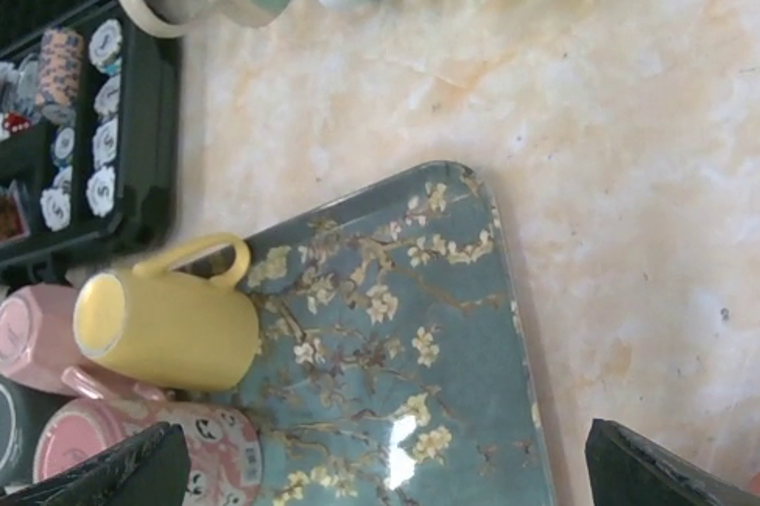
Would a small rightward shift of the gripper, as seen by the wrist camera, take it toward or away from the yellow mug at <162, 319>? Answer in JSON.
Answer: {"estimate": "away from"}
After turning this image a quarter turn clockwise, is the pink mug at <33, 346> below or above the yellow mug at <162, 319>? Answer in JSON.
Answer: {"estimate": "above"}
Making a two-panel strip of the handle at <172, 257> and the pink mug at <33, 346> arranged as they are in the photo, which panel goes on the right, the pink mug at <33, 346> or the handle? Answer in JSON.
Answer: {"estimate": "the handle"}
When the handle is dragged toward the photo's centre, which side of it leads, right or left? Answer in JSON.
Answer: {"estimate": "right"}
